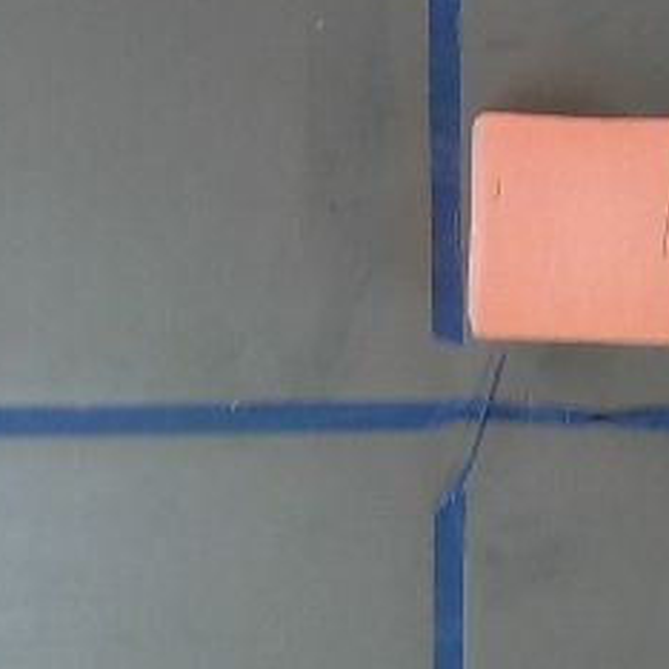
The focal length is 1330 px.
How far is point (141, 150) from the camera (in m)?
0.423
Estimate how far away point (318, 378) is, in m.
0.432
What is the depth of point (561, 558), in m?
0.442
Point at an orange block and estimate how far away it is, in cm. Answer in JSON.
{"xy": [576, 198], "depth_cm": 37.5}
